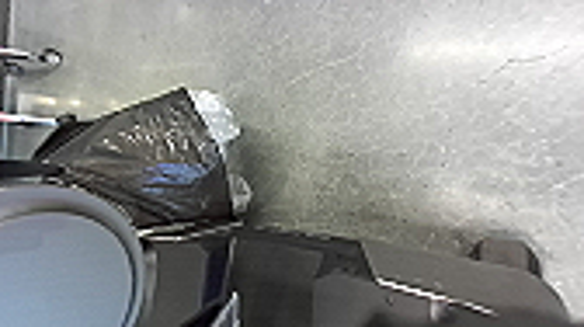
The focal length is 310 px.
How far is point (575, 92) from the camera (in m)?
0.449
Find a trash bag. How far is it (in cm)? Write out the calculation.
Position in the image: (137, 154)
Edges: (117, 114), (148, 224)
Size in the image = √((148 - 117)² + (224 - 114)²) = 114 px
Actual size ≈ 20.5 cm
Depth = focal length × actual size / size in the image = 310 × 20.5 / 114 = 55.7 cm
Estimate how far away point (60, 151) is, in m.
0.536
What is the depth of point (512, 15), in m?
0.494
